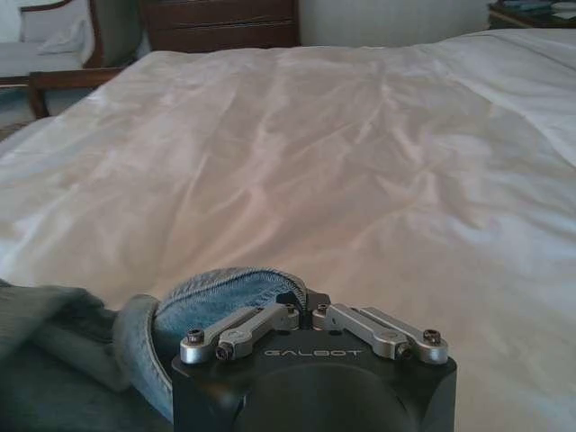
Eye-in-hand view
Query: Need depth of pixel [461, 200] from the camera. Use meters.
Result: approx. 0.498m
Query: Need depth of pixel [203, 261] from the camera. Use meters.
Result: approx. 0.458m
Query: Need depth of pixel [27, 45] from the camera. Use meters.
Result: approx. 2.886m
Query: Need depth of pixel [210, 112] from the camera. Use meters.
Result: approx. 0.801m
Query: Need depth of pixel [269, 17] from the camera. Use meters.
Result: approx. 2.530m
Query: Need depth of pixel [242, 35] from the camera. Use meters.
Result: approx. 2.609m
